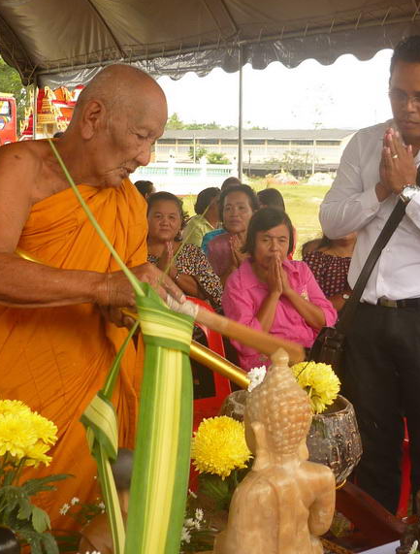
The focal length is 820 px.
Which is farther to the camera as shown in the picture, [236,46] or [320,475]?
[236,46]

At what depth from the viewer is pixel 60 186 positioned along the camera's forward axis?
1.87 metres

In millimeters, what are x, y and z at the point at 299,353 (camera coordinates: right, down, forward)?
(124, 106, 1135)

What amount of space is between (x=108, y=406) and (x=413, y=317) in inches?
70.0

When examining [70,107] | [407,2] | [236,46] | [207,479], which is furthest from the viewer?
[70,107]

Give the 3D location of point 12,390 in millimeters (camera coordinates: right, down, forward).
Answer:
(-446, 255, 1858)

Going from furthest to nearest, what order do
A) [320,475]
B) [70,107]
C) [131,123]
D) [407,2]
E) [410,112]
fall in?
[70,107]
[407,2]
[410,112]
[131,123]
[320,475]

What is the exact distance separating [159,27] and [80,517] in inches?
222

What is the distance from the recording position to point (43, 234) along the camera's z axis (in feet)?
6.06

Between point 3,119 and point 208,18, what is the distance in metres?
16.1

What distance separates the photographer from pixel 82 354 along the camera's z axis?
189 cm

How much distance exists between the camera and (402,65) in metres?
2.33

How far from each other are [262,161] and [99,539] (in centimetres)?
3378

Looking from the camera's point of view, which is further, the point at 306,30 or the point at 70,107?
the point at 70,107

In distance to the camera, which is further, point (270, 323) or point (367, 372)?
point (270, 323)

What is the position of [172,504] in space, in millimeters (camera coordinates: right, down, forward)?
(-31, 185, 674)

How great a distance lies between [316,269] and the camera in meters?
4.23

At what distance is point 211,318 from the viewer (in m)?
1.12

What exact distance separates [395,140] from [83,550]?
1.60 metres

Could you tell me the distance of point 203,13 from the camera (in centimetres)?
595

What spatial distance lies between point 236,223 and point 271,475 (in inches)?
153

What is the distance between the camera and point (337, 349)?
8.02ft

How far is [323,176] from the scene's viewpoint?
26948 mm
